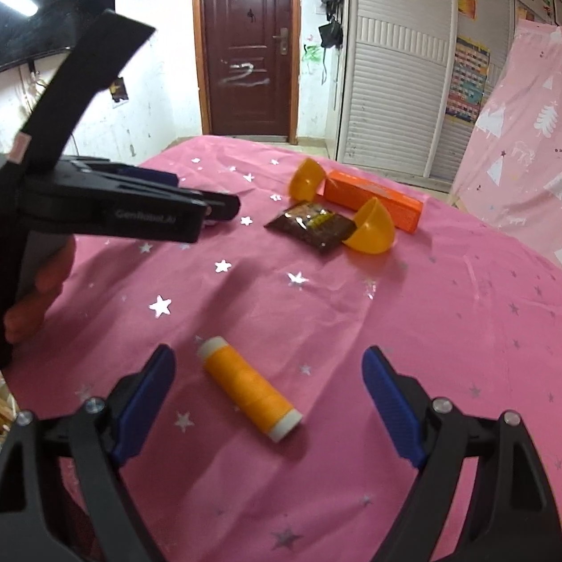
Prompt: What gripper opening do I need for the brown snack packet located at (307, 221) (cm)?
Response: approximately 5.3 cm

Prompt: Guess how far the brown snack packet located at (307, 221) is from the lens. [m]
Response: approximately 0.203 m

